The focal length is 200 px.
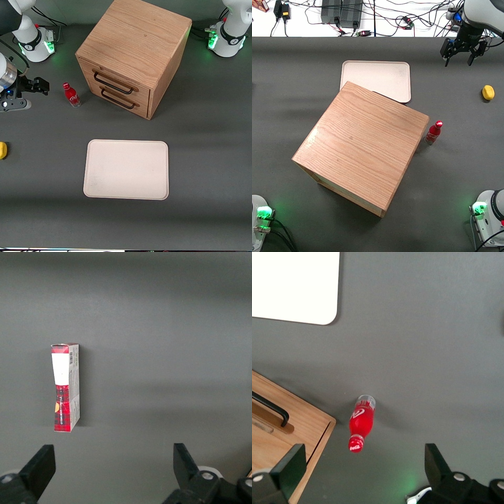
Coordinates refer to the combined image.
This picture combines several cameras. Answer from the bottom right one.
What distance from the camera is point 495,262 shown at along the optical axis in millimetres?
429

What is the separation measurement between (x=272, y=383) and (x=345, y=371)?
0.196 m

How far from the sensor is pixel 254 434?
14.47 inches

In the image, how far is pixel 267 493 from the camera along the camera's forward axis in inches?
3.19

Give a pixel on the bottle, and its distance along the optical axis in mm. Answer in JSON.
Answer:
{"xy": [362, 423], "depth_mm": 426}

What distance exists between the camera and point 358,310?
1.542 feet

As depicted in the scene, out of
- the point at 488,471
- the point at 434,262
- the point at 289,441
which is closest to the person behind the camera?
the point at 289,441

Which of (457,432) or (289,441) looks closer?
(289,441)

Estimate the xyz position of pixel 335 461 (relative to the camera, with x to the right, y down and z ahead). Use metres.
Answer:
(-0.131, 0.255, 0.616)

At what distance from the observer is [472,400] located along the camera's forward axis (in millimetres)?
536

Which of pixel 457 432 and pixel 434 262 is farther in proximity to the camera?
pixel 457 432

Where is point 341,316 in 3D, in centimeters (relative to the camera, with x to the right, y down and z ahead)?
(-8.6, -14.4, 47.5)

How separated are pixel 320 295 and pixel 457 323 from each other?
1.048 feet

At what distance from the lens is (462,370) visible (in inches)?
20.04

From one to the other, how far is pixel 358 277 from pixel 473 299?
0.261 m

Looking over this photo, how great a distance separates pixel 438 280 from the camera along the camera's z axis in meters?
0.444

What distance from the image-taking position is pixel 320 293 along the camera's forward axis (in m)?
0.456

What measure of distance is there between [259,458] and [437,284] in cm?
48.9
